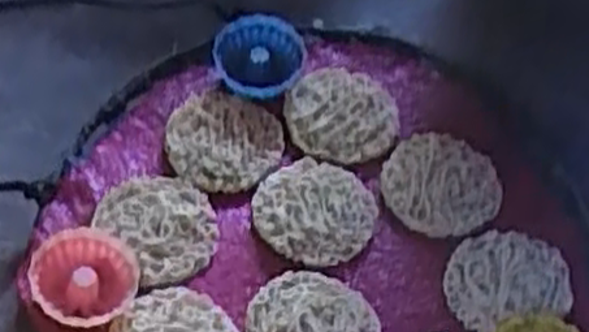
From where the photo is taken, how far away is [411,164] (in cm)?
65.2

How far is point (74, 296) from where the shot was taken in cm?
57.9

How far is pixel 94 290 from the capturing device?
0.579 m

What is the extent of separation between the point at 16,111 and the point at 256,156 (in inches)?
7.39

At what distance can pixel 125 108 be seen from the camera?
0.672 m

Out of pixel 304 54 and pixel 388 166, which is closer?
pixel 388 166

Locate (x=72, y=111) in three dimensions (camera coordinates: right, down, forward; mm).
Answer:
(-155, -38, 687)

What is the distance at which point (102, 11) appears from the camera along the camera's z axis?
740 millimetres

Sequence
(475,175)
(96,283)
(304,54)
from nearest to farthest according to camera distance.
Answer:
(96,283) < (475,175) < (304,54)

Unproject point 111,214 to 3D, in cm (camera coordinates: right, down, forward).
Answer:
(-11.3, 3.0, 60.5)

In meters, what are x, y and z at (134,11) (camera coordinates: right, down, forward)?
(-0.116, -0.112, 0.719)

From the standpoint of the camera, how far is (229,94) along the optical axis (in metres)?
0.667

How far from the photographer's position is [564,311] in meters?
0.600

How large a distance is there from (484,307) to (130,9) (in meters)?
0.329

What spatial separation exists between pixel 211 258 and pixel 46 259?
0.100 meters

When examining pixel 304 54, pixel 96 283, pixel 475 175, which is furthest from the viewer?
pixel 304 54

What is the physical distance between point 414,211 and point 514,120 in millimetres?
147

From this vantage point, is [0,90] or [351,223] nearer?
[351,223]

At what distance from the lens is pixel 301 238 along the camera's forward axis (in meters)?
0.616

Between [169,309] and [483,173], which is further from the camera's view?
[483,173]

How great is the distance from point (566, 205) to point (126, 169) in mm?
290

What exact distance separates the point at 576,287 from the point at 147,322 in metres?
0.265

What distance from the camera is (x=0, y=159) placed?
2.108ft
